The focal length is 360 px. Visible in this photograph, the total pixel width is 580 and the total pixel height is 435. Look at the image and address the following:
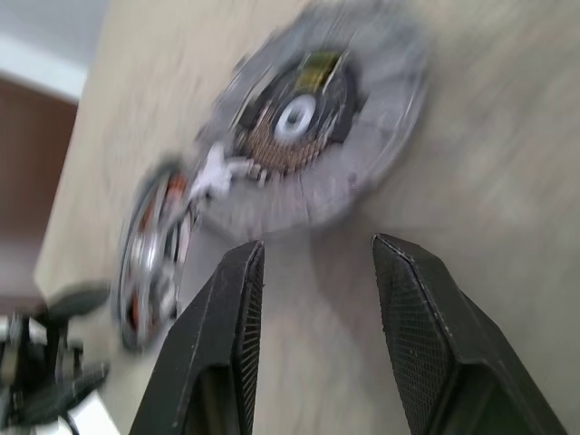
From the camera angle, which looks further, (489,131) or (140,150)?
(140,150)

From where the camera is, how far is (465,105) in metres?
0.095

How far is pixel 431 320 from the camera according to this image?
63 millimetres

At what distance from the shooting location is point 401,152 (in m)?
0.103

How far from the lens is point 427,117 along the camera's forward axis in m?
0.100

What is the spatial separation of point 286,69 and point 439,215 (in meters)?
0.082

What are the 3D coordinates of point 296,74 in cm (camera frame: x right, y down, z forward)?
(0.4, -5.3, 13.3)

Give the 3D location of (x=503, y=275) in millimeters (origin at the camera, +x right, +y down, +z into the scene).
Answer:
(52, 14, 84)

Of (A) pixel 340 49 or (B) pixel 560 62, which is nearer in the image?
(B) pixel 560 62

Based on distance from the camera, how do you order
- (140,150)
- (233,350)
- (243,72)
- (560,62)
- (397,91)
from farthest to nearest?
(140,150)
(243,72)
(397,91)
(560,62)
(233,350)

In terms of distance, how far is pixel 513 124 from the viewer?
87 millimetres

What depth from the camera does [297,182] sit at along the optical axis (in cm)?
11.6

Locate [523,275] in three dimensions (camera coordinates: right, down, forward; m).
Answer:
(0.054, 0.014, 0.081)

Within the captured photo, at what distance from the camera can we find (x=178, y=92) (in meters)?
0.275

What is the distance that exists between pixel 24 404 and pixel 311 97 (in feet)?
0.812

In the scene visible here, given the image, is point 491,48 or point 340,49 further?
point 340,49

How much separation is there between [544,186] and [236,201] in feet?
0.302

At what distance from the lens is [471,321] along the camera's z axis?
0.062 meters

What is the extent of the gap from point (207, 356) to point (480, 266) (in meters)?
0.068

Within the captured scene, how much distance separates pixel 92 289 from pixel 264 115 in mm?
190

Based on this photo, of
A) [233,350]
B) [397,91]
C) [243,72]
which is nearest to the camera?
[233,350]

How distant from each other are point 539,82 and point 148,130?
0.964 ft

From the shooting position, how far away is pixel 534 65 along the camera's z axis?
8.6 centimetres
